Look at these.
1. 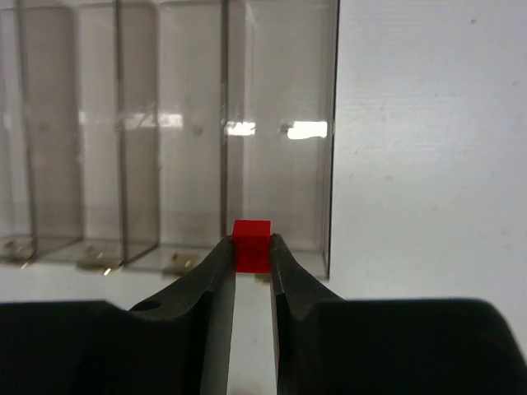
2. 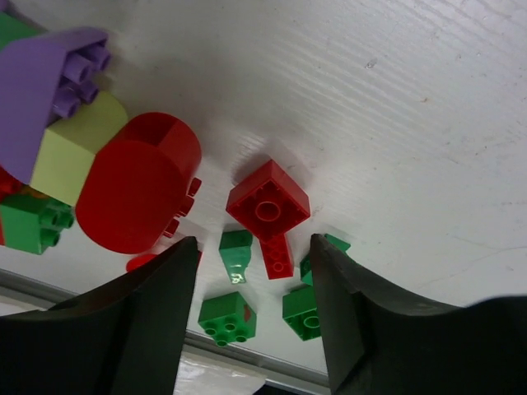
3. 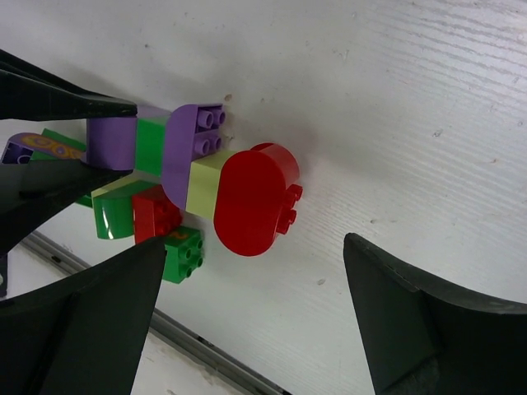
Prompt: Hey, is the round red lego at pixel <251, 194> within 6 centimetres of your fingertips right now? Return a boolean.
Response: True

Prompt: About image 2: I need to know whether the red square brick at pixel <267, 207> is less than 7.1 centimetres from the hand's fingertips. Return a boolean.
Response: True

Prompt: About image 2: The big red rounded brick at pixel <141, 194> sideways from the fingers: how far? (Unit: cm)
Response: 5 centimetres left to line up with the big red rounded brick at pixel <141, 194>.

